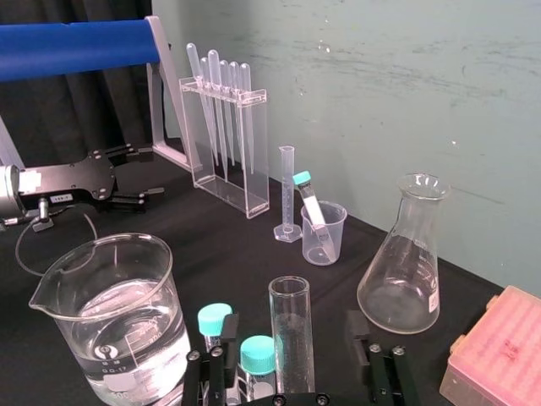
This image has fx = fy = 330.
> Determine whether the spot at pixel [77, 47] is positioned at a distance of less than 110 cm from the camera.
yes
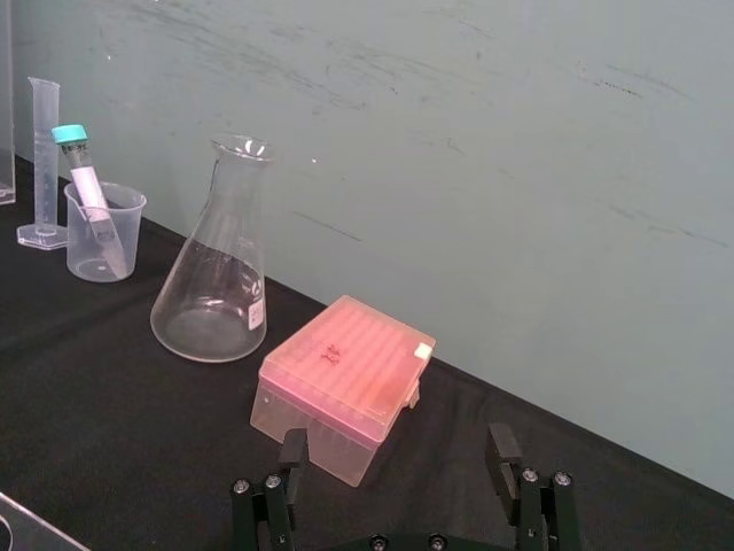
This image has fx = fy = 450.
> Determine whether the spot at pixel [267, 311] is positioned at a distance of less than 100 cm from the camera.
yes
